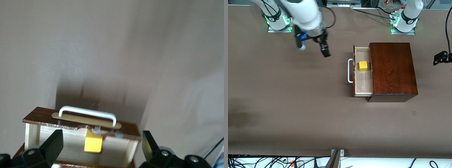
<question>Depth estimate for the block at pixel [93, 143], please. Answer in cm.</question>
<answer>Roughly 40.1 centimeters.</answer>
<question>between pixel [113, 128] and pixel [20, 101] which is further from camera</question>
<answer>It's pixel [20, 101].</answer>
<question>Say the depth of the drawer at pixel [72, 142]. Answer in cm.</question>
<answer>Its depth is about 44.8 centimeters.</answer>
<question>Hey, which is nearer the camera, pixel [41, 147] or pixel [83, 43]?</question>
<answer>Pixel [41, 147].</answer>
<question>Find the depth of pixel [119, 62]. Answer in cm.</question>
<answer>Around 49.2 centimeters.</answer>
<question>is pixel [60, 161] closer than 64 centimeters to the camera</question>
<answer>Yes</answer>
